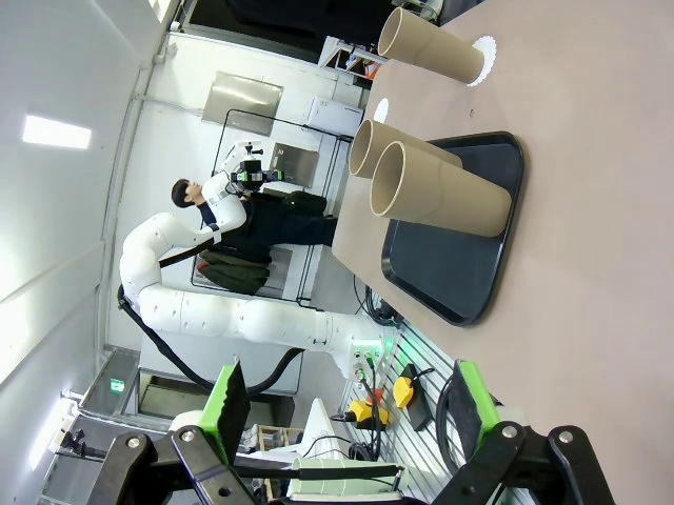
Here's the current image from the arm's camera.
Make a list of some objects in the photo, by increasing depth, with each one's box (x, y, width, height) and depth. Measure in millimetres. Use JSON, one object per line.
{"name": "brown paper cup", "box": [371, 142, 140, 95], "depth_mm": 378}
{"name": "brown paper cup", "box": [378, 7, 106, 77], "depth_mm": 478}
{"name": "brown paper cup", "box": [349, 120, 113, 58], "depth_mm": 487}
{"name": "white paper doily", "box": [468, 36, 29, 50], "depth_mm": 524}
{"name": "black plastic tray", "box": [382, 132, 142, 194], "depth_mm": 528}
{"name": "white paper doily", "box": [373, 98, 16, 25], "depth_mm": 959}
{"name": "green jacket", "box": [198, 250, 72, 45], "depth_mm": 3887}
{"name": "green exit sign", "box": [111, 379, 14, 14], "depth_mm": 4141}

